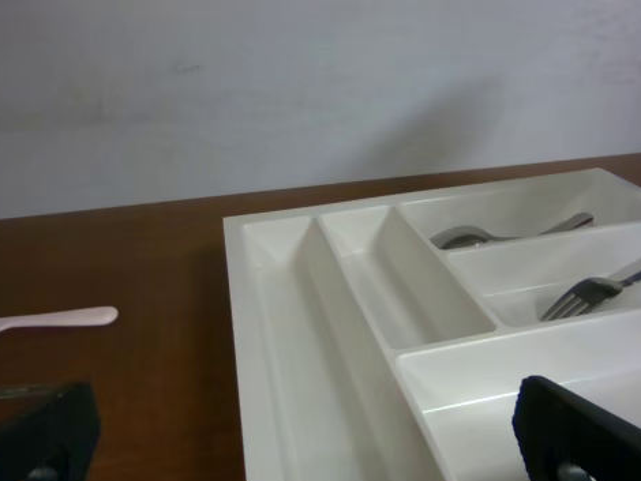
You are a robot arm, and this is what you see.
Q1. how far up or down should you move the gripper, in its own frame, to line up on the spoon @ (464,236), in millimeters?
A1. down by 122 millimeters

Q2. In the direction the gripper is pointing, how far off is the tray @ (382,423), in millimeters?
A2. 126 millimeters

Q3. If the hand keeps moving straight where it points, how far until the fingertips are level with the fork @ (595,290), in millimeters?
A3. 251 millimeters

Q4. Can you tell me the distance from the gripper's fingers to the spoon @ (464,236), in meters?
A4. 0.404 meters

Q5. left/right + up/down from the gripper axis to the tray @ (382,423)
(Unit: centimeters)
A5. right by 4.5 centimeters, down by 14.5 centimeters

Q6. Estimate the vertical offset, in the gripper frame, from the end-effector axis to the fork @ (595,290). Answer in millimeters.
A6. down by 128 millimeters

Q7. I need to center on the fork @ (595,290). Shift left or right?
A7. right

